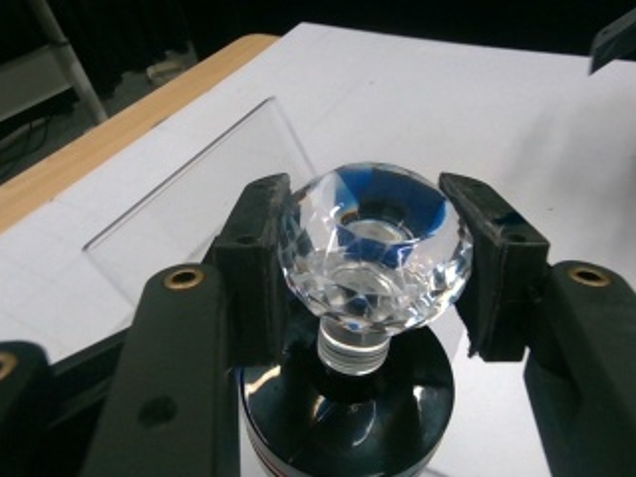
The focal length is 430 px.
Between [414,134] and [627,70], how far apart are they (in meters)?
0.24

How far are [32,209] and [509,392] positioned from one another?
0.40 m

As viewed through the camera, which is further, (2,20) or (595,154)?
(2,20)

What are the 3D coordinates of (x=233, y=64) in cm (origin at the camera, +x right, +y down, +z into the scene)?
(-10.6, -22.0, 55.2)

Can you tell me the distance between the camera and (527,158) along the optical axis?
33.8 centimetres

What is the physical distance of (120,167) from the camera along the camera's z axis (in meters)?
0.39

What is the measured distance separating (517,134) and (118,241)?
323 mm

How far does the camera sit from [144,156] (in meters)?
0.40

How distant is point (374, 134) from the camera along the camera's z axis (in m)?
0.39

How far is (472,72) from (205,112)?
0.922ft

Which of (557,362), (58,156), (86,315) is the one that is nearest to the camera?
(557,362)

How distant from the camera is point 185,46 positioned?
223.7 cm

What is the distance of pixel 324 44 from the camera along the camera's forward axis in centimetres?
53.7

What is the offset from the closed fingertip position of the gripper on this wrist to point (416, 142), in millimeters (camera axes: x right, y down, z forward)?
(75, -79, 263)

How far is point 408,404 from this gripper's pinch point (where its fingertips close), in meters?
0.05

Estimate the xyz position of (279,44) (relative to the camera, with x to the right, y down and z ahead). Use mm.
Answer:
(-49, -246, 551)

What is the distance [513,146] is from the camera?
35.1 centimetres

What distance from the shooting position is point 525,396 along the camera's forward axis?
0.681ft

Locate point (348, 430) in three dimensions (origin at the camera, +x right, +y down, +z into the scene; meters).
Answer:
(0.007, 0.045, 0.102)

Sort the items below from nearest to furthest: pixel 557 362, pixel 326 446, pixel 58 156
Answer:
1. pixel 557 362
2. pixel 326 446
3. pixel 58 156

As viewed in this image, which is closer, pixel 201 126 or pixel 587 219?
pixel 587 219

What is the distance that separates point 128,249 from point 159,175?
0.19 m

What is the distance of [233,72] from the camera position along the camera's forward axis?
53.6cm

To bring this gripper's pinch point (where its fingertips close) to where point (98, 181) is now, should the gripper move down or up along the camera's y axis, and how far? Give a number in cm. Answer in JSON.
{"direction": "up", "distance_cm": 4.4}

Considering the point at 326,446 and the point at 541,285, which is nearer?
the point at 541,285

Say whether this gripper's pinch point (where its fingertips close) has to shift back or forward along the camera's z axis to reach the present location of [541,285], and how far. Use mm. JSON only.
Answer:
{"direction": "back", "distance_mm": 32}
